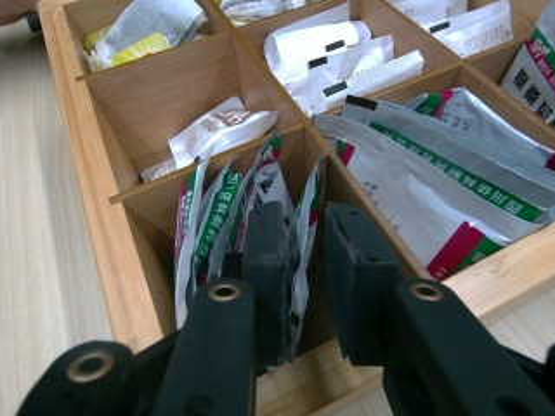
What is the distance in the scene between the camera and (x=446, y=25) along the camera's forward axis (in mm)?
181

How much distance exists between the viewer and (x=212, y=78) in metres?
0.18

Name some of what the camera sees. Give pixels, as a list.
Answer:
- green-and-white foil sachet (302,227)

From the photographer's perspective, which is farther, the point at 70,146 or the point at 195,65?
the point at 195,65

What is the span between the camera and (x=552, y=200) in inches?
4.38

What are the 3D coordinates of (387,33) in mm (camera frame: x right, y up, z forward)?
(53, 83, 180)

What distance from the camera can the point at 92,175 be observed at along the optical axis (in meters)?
0.13

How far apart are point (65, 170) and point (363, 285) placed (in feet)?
0.71

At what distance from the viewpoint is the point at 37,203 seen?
213 mm

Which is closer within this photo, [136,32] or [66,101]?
[66,101]

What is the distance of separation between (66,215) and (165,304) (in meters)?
0.13

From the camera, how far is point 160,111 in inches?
7.28

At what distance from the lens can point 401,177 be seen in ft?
0.42

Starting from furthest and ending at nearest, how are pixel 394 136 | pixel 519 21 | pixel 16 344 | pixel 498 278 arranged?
1. pixel 519 21
2. pixel 16 344
3. pixel 394 136
4. pixel 498 278

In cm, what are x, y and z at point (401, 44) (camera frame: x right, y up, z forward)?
(5.7, 7.5, 17.4)

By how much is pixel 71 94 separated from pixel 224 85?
0.232 ft

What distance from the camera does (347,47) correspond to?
184 mm

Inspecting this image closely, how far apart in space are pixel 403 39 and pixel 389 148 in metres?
0.08
